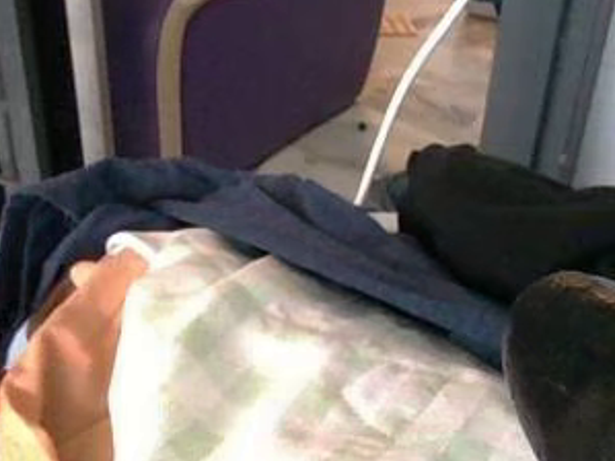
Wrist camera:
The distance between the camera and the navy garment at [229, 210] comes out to 34 cm.
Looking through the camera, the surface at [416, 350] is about 26 cm away.
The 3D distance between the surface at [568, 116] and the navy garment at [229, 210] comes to 49 cm.
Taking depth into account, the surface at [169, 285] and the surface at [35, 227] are 9 cm apart.
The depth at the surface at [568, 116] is 75 cm.
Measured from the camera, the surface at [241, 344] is 26 cm away.
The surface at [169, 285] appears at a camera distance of 28 cm.
